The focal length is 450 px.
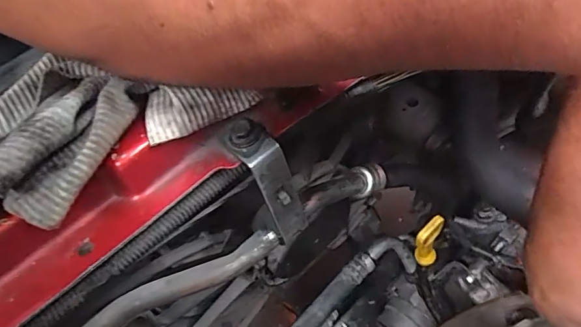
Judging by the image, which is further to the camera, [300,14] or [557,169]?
[557,169]

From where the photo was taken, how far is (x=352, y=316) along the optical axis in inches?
31.86

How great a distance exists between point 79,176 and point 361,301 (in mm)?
713

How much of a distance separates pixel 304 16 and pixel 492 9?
5.9 centimetres

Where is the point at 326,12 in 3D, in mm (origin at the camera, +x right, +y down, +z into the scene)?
(12, -50, 149)

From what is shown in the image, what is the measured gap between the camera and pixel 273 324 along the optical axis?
3.591 ft

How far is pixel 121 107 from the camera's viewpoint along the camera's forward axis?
222 mm

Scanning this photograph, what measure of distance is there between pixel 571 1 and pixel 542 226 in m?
0.202

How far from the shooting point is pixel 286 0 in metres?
0.153

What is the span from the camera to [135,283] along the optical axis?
0.307 m

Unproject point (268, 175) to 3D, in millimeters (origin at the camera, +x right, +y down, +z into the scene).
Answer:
(-12, 6, 239)

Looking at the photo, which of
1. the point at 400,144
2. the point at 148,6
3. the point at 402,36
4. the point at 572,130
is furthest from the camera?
the point at 400,144

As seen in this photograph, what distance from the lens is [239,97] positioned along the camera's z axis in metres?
0.244

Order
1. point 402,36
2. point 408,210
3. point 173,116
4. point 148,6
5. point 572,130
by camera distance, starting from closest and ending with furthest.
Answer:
1. point 402,36
2. point 148,6
3. point 173,116
4. point 572,130
5. point 408,210

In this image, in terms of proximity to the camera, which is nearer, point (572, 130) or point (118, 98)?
point (118, 98)

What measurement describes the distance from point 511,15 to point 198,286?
22.8 cm

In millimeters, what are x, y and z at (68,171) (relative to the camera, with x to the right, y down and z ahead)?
(-101, 4, 203)

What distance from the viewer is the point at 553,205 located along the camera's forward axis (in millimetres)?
272

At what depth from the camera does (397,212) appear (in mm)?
898

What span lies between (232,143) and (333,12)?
11.1cm

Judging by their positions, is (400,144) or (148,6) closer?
(148,6)

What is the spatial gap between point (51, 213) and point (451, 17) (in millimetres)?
181

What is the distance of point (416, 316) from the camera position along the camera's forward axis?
0.656 meters
